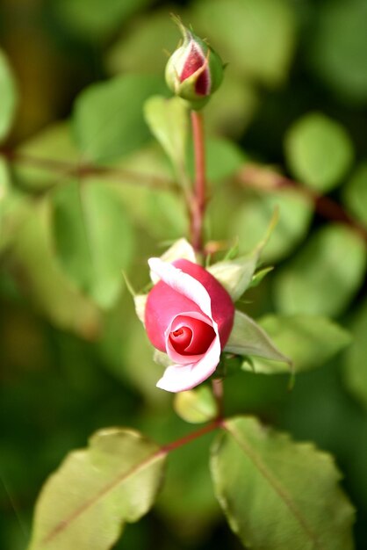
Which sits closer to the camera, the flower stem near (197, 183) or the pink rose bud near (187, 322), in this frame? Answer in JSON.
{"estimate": "pink rose bud"}
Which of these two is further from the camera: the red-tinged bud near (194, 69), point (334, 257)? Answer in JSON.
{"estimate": "point (334, 257)"}
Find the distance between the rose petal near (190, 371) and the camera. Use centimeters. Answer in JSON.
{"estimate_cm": 29.6}
